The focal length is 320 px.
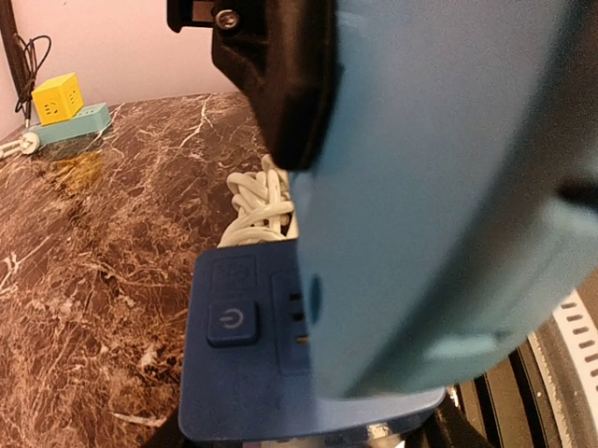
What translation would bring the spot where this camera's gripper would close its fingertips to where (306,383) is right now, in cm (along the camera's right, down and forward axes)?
(0.1, -2.0, -2.9)

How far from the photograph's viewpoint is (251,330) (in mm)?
70

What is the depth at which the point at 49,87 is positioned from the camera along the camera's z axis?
34.6cm

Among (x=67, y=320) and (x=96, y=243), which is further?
(x=96, y=243)

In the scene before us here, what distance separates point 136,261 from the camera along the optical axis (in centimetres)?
21.3

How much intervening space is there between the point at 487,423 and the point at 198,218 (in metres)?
0.242

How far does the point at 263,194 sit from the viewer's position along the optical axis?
0.204m

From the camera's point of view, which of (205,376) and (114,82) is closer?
(205,376)

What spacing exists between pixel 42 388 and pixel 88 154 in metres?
0.313

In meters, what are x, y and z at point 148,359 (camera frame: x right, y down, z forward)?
(-0.080, 0.076, 0.157)

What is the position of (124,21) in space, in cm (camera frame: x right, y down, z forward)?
(-32.3, -39.6, 47.5)

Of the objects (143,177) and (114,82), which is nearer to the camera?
(143,177)

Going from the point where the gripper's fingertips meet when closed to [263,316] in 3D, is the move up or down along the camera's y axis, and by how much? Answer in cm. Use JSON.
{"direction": "up", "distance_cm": 3.2}

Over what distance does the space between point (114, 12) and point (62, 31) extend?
144 millimetres

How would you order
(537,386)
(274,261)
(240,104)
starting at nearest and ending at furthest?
(274,261), (537,386), (240,104)

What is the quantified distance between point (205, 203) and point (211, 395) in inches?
8.54

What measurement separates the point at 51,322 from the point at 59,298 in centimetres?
2.1

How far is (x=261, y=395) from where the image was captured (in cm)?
6.2

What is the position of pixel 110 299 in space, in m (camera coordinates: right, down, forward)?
(-0.121, 0.049, 0.188)

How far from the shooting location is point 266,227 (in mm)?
195

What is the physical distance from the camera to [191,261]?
8.42 inches

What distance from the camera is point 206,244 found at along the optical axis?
22.6 cm

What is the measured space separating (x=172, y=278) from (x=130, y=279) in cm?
3.2

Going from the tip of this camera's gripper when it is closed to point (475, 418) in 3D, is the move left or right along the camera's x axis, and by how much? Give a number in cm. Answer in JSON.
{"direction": "right", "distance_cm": 9.2}

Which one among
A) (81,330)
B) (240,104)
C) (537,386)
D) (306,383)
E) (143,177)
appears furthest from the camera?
(240,104)

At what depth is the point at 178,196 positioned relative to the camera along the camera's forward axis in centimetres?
27.3

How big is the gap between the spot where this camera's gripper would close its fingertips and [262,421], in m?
0.038
